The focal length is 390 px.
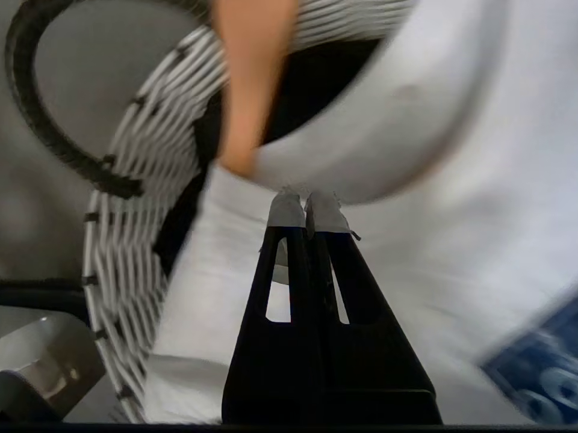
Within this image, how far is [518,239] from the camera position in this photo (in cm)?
18.9

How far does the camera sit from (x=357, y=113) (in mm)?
201

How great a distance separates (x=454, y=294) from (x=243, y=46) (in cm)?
15.9

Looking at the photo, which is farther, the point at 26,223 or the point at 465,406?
the point at 26,223

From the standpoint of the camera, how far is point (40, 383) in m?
0.34

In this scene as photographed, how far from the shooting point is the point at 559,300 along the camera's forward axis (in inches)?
7.50

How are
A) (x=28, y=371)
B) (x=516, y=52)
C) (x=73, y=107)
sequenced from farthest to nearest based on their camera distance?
1. (x=73, y=107)
2. (x=28, y=371)
3. (x=516, y=52)

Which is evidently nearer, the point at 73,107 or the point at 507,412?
the point at 507,412

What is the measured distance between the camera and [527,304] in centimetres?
19.3

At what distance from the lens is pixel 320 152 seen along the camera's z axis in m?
0.21

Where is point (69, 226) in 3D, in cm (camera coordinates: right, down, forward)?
(-34.0, 1.5, 58.6)

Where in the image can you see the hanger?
(248, 90)

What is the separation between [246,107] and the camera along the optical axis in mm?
192

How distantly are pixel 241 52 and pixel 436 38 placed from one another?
0.09 metres

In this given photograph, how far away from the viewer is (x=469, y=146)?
17.9cm

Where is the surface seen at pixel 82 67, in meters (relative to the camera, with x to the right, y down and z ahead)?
(-0.294, -0.213, 0.539)
